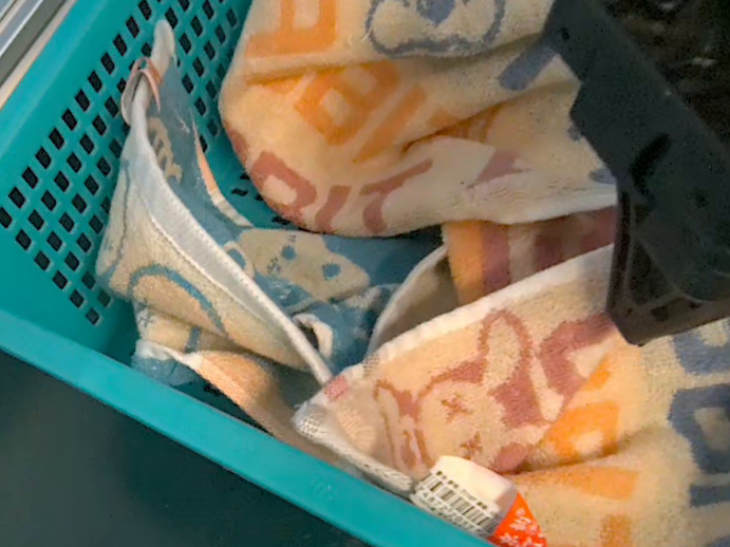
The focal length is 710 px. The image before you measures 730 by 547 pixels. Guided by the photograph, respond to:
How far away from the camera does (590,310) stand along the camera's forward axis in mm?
266

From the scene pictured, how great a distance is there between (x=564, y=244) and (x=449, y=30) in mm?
93

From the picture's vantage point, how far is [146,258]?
0.827 ft

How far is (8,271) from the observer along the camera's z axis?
0.276 metres

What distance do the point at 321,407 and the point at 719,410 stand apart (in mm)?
138

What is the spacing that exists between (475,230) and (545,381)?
6.3 cm

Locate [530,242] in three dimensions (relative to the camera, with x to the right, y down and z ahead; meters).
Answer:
(0.054, -0.008, 0.291)

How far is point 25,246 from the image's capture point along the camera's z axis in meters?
0.285

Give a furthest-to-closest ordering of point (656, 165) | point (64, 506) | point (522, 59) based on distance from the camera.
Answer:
point (522, 59), point (64, 506), point (656, 165)

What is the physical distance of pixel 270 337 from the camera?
241 mm

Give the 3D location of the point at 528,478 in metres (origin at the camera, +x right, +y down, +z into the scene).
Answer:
(0.050, 0.065, 0.258)

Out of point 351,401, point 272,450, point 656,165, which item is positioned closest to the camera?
point 656,165

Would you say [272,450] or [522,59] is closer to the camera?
[272,450]

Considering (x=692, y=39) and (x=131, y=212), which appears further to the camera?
(x=131, y=212)

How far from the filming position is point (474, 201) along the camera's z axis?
29.5cm

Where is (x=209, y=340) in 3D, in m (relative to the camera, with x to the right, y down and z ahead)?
(-0.057, 0.023, 0.259)

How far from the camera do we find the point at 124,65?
31.6cm

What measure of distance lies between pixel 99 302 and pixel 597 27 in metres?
0.235

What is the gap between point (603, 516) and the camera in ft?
0.827

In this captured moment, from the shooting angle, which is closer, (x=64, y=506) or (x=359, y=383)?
(x=359, y=383)

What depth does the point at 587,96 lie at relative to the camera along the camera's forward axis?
17.5 cm

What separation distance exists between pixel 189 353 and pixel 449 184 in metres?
0.121

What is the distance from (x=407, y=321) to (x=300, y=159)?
0.097m
